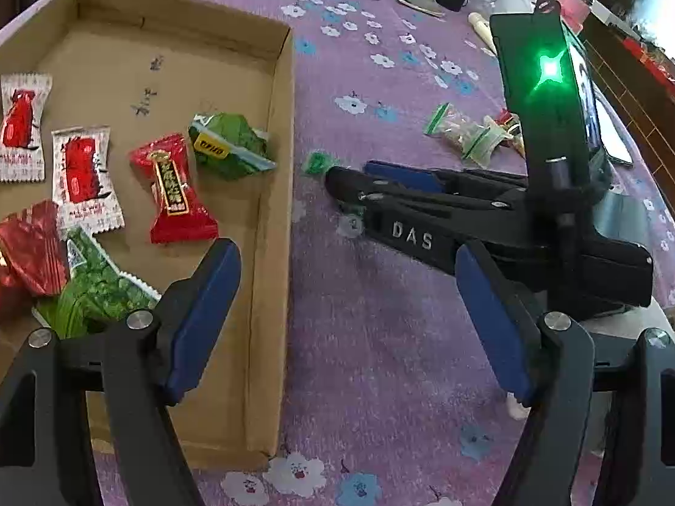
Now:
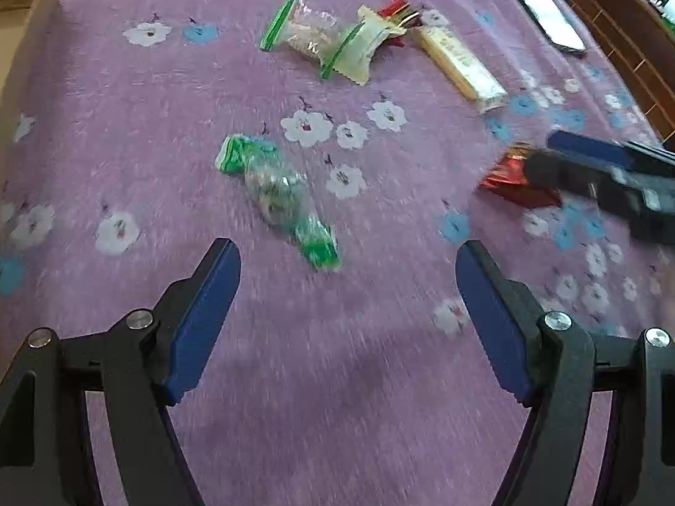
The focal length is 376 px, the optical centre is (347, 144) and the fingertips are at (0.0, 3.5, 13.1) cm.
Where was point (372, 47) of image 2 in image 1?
[493, 145]
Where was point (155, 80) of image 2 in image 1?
[362, 139]
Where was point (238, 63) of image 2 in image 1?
[411, 140]
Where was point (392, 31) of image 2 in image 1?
[506, 136]
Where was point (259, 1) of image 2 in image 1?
[419, 98]
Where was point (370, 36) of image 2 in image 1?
[493, 138]
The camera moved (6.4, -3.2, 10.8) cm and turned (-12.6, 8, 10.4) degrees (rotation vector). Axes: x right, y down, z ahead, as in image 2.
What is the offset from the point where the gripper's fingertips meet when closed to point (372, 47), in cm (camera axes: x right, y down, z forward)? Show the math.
In image 1: (493, 145)
Lens distortion: too large to triangulate
Depth by eye ≈ 22.3 cm
Right of the camera = (x - centre x) × depth / focal length = (372 - 347) × 22.3 / 376 = 1.5 cm
Down from the camera = (y - centre y) × depth / focal length = (47 - 144) × 22.3 / 376 = -5.8 cm
Offset = (right, down, depth) - fingertips = (1.5, -5.8, 22.3) - (0.0, 3.5, 13.1) = (1.5, -9.3, 9.2) cm
Would the fingertips close on that exact spot? no
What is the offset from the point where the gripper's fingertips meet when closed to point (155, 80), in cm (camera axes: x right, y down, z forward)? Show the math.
In image 1: (362, 139)
Lens distortion: too large to triangulate
Depth by eye ≈ 17.3 cm
Right of the camera ≈ -9.9 cm
Down from the camera ≈ -3.3 cm
Offset = (right, down, depth) - fingertips = (-9.9, -3.3, 17.3) - (0.0, 3.5, 13.1) = (-9.9, -6.8, 4.2) cm
Would the fingertips close on that exact spot? no
